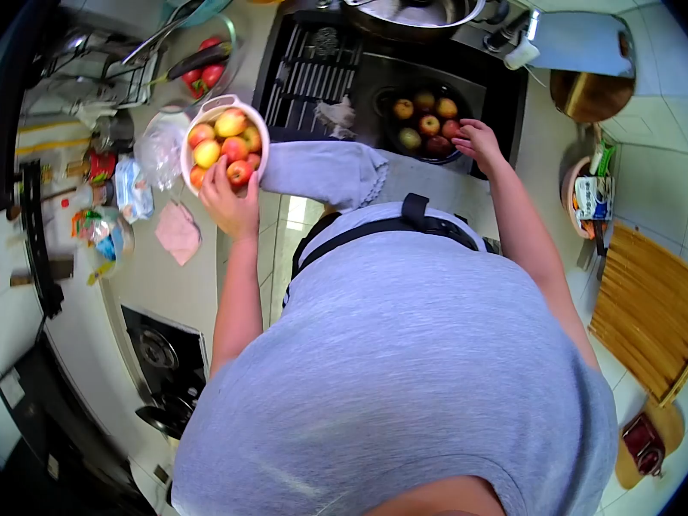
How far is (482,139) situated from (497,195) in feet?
0.37

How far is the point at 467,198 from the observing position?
0.58 m

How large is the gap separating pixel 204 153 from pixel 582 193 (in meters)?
0.89

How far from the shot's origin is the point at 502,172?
376 millimetres

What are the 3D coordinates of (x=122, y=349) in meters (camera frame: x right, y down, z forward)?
(-0.996, 0.412, 0.821)

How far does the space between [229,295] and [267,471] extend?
1.116ft

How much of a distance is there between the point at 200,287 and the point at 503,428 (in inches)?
31.53

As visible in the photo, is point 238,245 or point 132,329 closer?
point 238,245

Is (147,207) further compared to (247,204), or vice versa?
(147,207)

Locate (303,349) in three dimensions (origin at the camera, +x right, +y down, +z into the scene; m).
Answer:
(-0.029, 0.067, 0.182)

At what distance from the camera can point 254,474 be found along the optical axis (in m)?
0.12

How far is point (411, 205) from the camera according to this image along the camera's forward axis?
0.33 meters

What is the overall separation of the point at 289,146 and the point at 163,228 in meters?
0.46

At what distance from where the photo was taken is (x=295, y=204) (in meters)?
2.23

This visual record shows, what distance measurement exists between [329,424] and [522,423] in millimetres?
131

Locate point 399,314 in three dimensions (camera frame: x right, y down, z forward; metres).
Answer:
(0.039, 0.040, 0.182)

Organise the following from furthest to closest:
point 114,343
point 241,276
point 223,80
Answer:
point 114,343
point 223,80
point 241,276

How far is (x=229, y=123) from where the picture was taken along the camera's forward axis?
0.44 metres

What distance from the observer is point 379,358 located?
0.17 m

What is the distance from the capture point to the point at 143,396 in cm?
94.7

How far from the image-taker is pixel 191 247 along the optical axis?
2.157ft

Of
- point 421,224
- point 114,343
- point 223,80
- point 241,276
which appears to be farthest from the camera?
point 114,343

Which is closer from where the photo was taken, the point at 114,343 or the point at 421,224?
the point at 421,224
